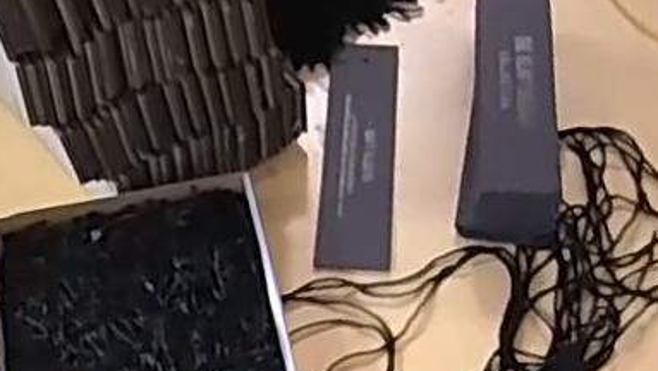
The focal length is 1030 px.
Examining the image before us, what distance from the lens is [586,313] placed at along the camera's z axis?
39.9cm

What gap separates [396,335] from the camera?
1.299 ft

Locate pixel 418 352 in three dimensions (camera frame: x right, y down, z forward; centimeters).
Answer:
(3.4, 6.4, 39.1)

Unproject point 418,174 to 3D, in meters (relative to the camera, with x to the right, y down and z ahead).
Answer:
(0.039, -0.005, 0.448)

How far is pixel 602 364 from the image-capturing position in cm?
38.8

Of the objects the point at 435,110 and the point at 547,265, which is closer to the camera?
the point at 547,265

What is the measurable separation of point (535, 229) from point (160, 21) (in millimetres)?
167

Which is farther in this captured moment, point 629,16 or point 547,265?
point 629,16

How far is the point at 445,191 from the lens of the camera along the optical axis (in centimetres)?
44.0

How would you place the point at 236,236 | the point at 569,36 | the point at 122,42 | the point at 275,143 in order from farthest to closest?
the point at 569,36, the point at 275,143, the point at 236,236, the point at 122,42

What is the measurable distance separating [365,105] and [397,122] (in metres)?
0.017

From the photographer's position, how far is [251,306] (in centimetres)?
37.7

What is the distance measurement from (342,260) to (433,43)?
134 mm

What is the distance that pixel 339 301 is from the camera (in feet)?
1.326

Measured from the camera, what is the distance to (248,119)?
42.2cm

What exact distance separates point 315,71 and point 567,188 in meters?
0.127

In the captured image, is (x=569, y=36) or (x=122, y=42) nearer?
(x=122, y=42)

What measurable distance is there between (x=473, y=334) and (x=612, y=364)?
0.053m

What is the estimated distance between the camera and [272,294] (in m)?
0.378

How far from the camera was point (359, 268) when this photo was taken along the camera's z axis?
0.415m

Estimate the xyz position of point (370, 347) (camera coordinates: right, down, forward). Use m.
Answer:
(0.016, 0.062, 0.392)

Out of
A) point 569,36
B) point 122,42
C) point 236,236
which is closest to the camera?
point 122,42
